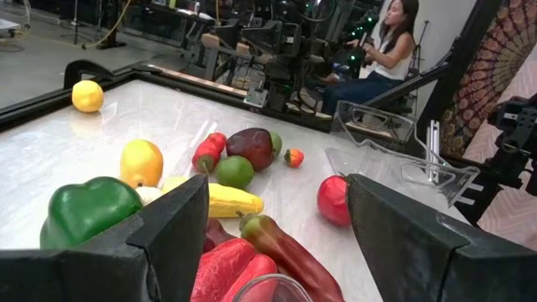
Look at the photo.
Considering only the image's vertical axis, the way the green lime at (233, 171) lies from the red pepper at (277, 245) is up.
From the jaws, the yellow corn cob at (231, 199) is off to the left as seen in the photo.
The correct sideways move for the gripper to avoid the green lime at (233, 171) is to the right.
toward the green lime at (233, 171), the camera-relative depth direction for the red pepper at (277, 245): farther
